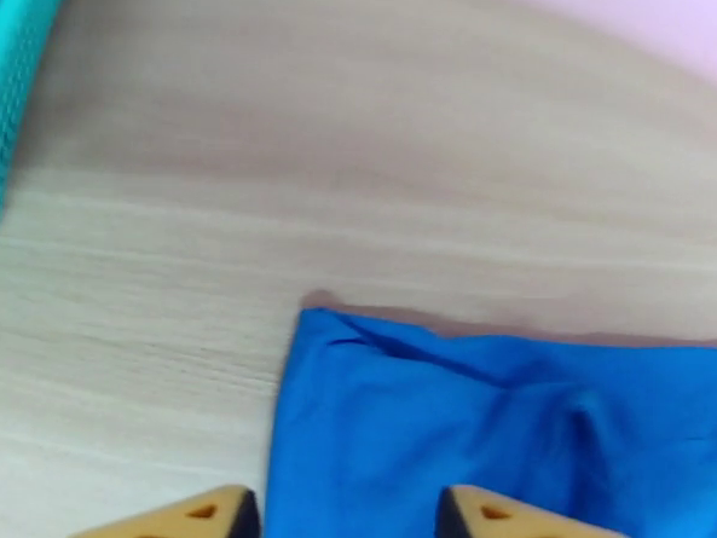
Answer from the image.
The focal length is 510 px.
How far do the fingertips need to slide left or right to match up with the blue cloth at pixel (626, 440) (mm)?
Answer:
185 mm to the right
What distance separates the blue cloth from the camera (mm)?
Answer:
277 mm
